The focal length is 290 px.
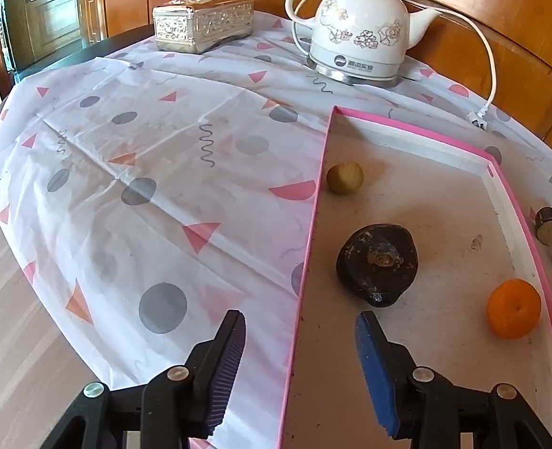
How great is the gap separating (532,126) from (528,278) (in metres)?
0.387

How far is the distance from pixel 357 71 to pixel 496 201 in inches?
10.38

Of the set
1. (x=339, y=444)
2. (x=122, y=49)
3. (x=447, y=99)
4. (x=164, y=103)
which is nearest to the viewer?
(x=339, y=444)

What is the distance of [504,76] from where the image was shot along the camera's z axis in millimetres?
339

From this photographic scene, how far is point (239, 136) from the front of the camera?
26.9cm

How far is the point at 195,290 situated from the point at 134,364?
62 millimetres

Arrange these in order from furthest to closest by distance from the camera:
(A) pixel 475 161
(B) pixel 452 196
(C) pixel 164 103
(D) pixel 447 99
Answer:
(D) pixel 447 99, (C) pixel 164 103, (A) pixel 475 161, (B) pixel 452 196

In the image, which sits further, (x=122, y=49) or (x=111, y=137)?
(x=122, y=49)

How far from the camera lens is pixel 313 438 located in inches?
4.48

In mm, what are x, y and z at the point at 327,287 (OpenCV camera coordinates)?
(31, 38, 169)

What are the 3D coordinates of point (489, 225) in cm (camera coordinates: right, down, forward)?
(19.6, -0.2, 21.8)

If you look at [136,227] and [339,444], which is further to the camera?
[136,227]

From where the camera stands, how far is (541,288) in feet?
0.486

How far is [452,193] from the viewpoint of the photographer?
239mm

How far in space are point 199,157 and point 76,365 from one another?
19.6 cm

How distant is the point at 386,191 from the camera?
230 millimetres

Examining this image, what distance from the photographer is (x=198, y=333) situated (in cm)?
14.9

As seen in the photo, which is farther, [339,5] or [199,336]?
[339,5]

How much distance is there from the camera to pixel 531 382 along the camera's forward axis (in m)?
0.123

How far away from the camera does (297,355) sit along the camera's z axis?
0.142 m

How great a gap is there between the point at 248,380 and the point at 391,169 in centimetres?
21.3

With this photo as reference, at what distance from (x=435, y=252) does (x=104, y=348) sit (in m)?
0.243

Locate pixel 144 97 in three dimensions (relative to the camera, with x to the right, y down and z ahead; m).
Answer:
(-0.171, -0.163, 0.323)
